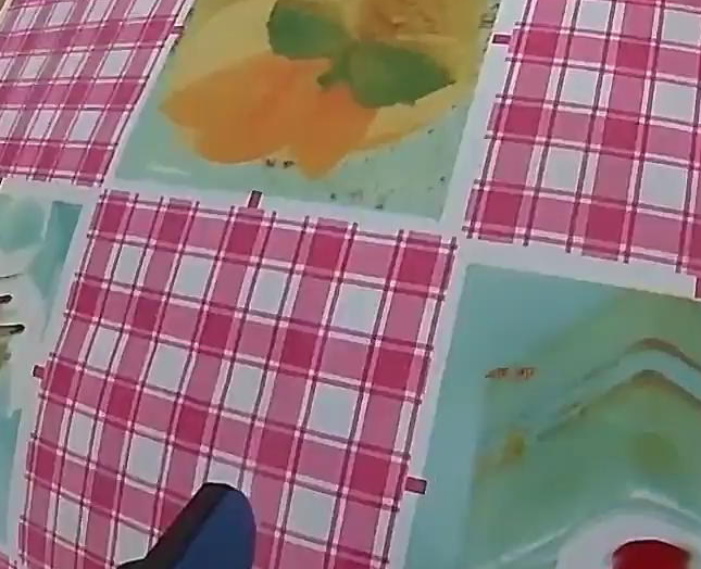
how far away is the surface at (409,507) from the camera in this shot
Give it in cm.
15 centimetres or so.
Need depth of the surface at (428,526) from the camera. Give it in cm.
Depth: 15 centimetres.
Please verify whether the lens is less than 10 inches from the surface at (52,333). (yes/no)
Yes
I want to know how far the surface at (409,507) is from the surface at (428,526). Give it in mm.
6 millimetres or so.
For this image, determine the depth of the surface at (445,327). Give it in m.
0.16 metres.
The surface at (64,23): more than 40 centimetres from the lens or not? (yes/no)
No
